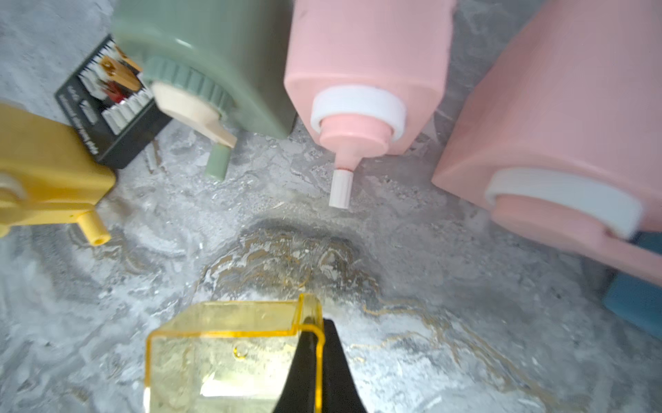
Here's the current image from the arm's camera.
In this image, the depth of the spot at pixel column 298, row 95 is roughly 0.09 meters.
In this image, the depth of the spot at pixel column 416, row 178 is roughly 0.14 meters.
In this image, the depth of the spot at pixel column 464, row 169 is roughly 0.09 meters.
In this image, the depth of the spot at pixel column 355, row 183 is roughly 0.14 meters.
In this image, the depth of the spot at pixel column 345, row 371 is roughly 0.07 meters.
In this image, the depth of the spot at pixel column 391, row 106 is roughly 0.08 meters.
